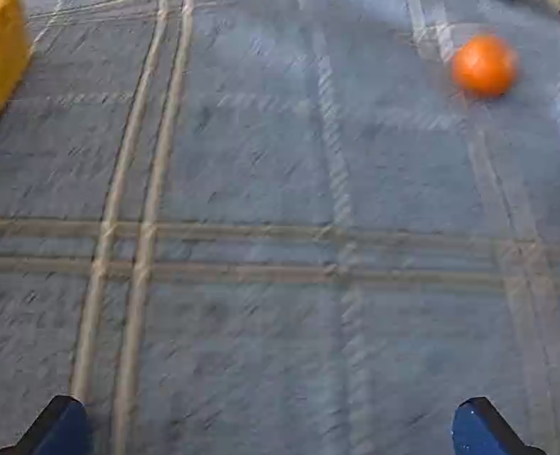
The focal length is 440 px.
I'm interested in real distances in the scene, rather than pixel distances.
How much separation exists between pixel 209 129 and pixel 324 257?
0.07 metres

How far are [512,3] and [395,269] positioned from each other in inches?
11.57

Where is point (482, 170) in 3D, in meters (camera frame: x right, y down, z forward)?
(0.092, -0.027, 0.184)

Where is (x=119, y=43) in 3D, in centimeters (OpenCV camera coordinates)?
(-8.1, -9.6, 20.1)

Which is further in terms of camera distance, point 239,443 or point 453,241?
point 453,241

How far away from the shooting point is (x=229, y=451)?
0.11m

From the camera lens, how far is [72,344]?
0.12 m

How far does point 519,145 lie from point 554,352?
0.11 meters

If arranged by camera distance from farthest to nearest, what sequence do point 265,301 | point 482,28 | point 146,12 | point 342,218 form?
1. point 482,28
2. point 146,12
3. point 342,218
4. point 265,301

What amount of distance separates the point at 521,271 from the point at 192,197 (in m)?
0.13

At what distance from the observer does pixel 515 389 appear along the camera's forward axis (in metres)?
0.13

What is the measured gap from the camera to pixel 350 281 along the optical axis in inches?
5.62

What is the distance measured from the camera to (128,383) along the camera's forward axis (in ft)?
0.37

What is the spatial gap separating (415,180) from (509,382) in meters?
0.09

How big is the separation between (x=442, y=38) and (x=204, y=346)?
0.23 meters

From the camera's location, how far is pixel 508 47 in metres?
0.26

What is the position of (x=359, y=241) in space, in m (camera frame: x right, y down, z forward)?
(0.028, 0.005, 0.152)

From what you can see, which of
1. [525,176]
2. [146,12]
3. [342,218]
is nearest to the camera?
[342,218]

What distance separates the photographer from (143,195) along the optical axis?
5.95 inches

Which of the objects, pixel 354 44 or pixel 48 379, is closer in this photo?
pixel 48 379

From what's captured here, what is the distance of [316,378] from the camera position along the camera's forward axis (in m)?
0.12

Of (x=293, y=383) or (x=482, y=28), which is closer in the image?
(x=293, y=383)

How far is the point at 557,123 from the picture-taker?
0.22 m
